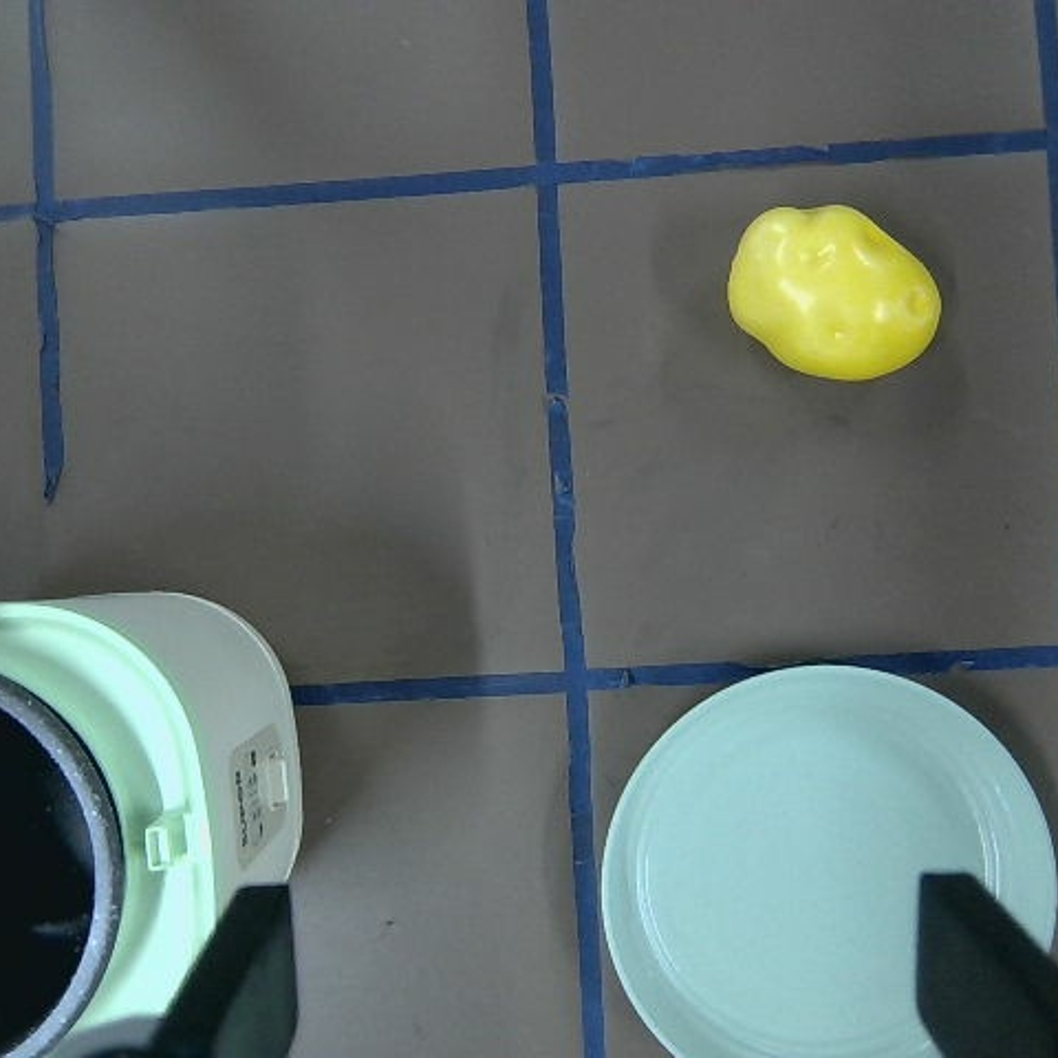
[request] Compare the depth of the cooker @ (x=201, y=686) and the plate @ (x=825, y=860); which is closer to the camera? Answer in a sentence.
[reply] Looking at the cooker @ (x=201, y=686) and the plate @ (x=825, y=860), the camera sits closer to the cooker.
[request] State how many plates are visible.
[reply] One plate
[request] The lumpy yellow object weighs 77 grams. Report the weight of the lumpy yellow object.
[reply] 77 grams
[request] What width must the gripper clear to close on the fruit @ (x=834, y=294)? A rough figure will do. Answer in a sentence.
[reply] From the image, the width of the fruit @ (x=834, y=294) is estimated at 0.09 metres.
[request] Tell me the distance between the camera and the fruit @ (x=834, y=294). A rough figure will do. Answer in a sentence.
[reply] Looking through the camera, the fruit @ (x=834, y=294) is about 0.43 metres away.
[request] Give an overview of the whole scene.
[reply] A gray-brown surface marked with blue tape lines holds a lumpy yellow object at the upper right and a pale round plate at the lower right. A pale appliance with a dark round pot inside is partly visible at the lower left, and dark gripper fingers show at the bottom edge.
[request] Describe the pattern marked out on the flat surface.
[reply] Strips of blue tape form a grid on the surface.
